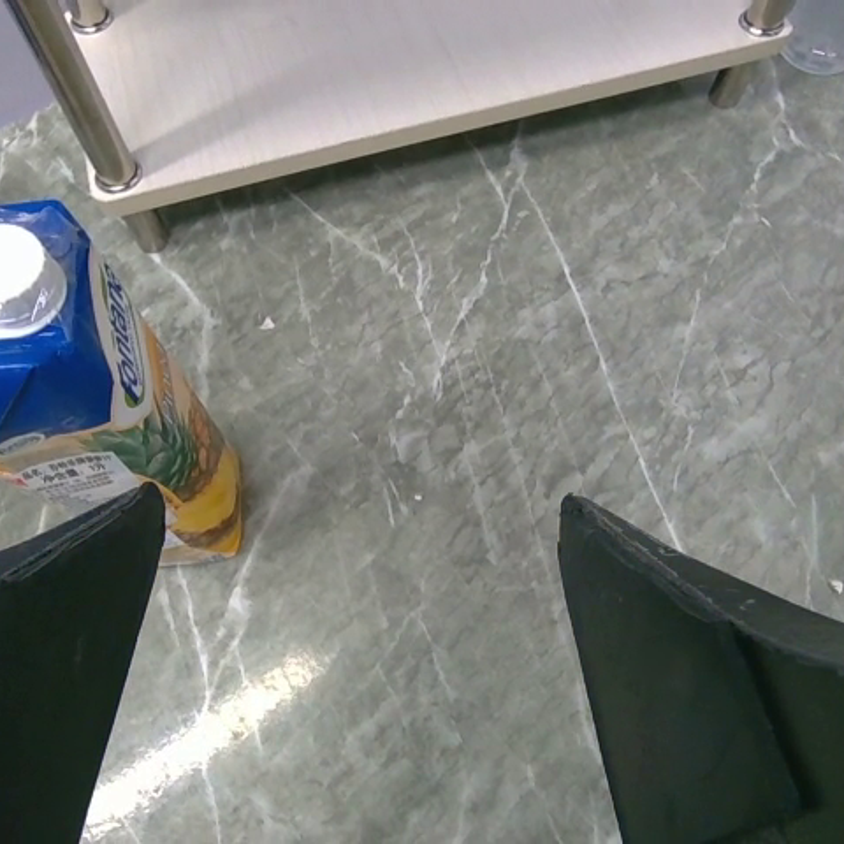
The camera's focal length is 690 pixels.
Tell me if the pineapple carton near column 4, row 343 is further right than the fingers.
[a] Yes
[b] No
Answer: [b]
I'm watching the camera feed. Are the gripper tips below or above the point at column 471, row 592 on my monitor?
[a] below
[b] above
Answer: [b]
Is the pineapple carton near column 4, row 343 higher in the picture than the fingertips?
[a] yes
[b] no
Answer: [a]
